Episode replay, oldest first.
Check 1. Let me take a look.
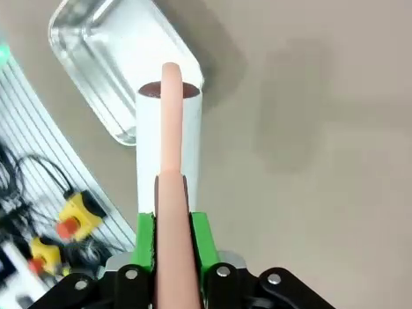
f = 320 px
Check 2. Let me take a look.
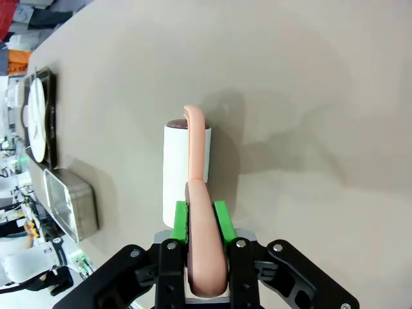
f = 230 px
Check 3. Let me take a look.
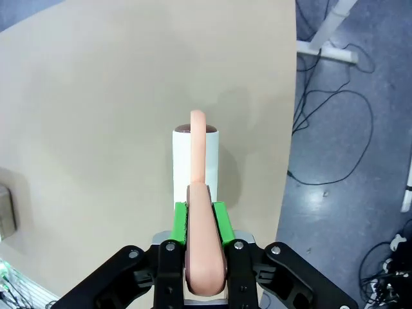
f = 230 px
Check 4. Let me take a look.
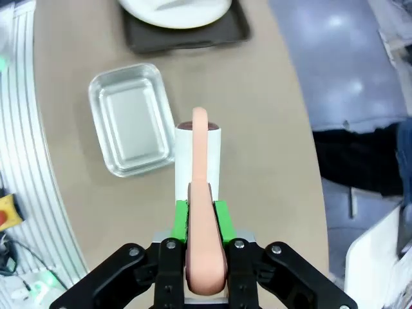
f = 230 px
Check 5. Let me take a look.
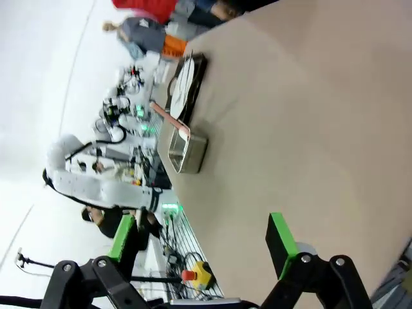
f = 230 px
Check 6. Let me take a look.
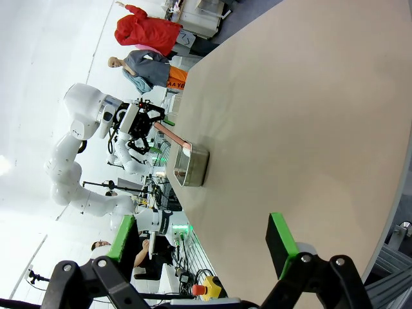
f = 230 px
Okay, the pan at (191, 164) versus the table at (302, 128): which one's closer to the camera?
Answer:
table
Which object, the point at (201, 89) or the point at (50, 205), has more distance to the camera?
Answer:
point at (50, 205)
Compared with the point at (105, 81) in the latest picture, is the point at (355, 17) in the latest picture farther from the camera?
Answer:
Nope.
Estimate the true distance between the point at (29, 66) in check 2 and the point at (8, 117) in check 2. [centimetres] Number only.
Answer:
333.6
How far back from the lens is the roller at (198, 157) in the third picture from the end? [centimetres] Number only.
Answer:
18.3
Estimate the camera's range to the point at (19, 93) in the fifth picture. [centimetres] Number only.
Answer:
327.4
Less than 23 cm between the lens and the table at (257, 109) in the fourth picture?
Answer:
Nope.
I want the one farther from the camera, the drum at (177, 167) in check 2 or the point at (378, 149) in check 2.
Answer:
drum at (177, 167) in check 2
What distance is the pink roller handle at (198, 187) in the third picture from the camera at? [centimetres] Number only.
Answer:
17.6
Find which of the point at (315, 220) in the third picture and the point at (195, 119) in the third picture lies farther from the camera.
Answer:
point at (315, 220) in the third picture
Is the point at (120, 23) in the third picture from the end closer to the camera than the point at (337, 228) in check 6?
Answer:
Nope.
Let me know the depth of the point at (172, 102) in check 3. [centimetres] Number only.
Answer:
27.9
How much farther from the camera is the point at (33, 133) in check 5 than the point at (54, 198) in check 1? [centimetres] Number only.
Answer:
296.1
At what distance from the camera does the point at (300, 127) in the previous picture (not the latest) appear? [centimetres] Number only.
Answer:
32.0
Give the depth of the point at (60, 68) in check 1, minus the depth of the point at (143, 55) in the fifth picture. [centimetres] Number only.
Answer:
-257.3
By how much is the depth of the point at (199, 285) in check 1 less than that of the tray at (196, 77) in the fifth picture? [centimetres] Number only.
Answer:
65.6
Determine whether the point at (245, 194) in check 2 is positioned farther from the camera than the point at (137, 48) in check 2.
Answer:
Nope.
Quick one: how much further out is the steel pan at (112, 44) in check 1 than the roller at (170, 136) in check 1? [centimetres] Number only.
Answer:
18.7
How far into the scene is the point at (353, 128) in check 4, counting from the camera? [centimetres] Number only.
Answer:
179.1
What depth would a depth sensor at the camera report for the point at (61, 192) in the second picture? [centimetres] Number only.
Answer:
49.7
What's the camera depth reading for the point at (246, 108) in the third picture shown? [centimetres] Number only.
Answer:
26.3
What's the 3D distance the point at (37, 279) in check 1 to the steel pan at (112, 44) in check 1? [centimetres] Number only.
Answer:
78.6
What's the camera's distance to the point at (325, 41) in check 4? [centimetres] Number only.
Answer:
171.3
